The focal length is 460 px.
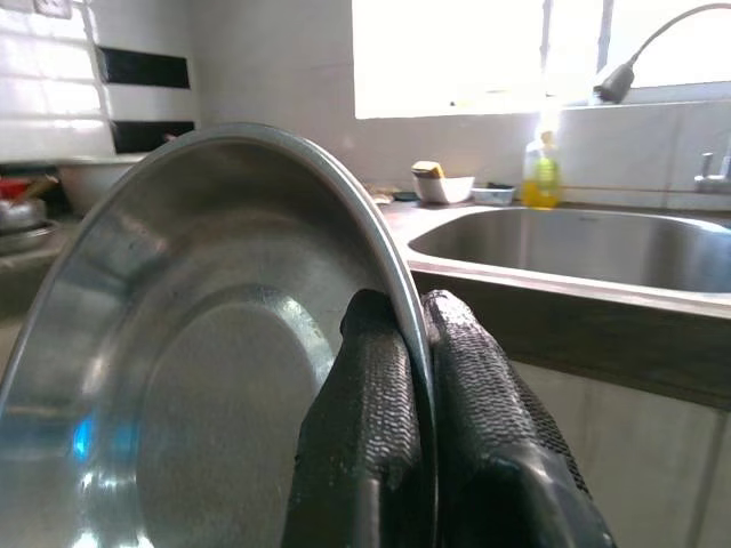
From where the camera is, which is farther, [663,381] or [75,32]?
[75,32]

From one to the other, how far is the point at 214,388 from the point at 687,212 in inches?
35.93

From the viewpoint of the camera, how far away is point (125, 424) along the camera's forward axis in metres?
0.171

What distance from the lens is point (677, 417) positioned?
0.429 metres

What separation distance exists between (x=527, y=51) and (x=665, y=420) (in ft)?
2.698

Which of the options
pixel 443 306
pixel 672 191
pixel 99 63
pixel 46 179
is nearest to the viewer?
pixel 443 306

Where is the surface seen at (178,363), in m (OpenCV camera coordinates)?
(-0.067, 0.035, 0.167)

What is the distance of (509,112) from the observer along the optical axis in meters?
0.949

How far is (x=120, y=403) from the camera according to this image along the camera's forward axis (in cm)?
17.3

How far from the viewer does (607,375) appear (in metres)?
0.445

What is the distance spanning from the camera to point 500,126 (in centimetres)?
96.4

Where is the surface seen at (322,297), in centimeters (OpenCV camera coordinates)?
(-1.3, 0.9, 13.8)

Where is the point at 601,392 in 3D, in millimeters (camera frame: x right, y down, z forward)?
(235, 125, 460)

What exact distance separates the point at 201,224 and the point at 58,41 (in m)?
1.280

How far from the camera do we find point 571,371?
18.27 inches

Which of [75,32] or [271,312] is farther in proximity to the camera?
[75,32]

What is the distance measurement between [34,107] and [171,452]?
1.256 m

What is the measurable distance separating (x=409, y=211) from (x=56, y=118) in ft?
2.981

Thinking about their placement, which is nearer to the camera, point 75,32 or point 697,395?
point 697,395

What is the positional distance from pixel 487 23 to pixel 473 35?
0.122 ft

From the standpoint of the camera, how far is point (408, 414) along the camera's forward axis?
62 mm

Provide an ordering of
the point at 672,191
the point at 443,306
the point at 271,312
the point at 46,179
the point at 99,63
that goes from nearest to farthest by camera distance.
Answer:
the point at 443,306, the point at 271,312, the point at 672,191, the point at 46,179, the point at 99,63

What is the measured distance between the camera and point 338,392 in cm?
6.5
